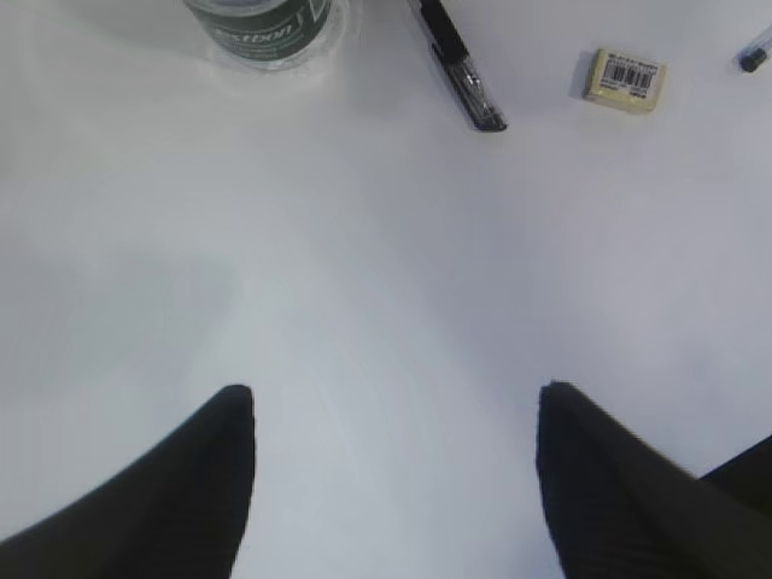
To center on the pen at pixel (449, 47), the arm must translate right.
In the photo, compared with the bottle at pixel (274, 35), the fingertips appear lower.
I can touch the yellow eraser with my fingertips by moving 10.8 cm right, 5.5 cm up and 19.3 cm forward.
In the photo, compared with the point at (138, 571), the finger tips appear higher.
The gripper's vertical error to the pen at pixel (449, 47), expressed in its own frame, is 7.0 cm up.
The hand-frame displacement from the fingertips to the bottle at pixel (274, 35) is 4.6 cm left, 7.5 cm up and 14.4 cm forward.
